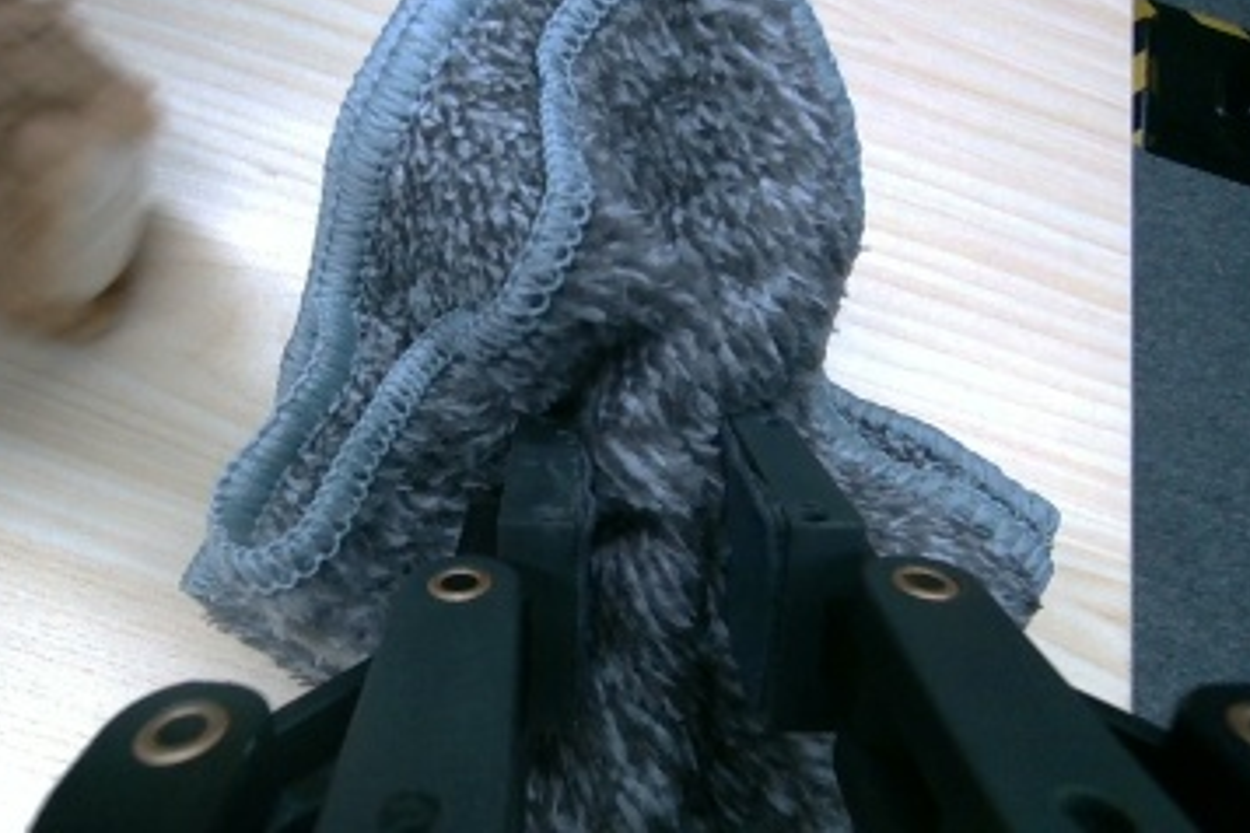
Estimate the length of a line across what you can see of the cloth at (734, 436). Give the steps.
Actual span ≈ 12.5 cm
Edge pixels: (306, 292), (1052, 543)
Span in the image = √((1052 - 306)² + (543 - 292)²) = 787 px
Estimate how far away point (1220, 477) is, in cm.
112.3
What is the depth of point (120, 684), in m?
0.16
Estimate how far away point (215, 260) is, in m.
0.20
